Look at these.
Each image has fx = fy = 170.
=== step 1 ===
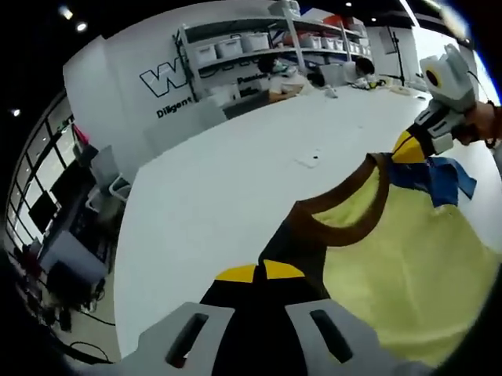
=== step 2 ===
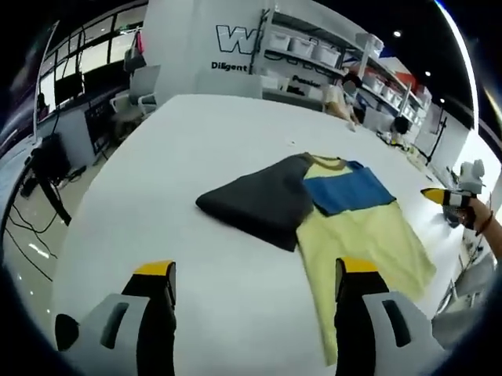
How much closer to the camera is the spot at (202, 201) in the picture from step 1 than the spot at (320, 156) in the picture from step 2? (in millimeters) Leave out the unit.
124
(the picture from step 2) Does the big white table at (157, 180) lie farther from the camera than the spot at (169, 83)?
Nope.
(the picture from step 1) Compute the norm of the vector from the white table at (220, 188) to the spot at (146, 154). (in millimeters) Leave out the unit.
2221
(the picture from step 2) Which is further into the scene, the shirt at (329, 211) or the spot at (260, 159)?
spot at (260, 159)
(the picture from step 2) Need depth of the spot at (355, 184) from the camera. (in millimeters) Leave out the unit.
361
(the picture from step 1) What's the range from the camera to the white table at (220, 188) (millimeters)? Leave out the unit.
331
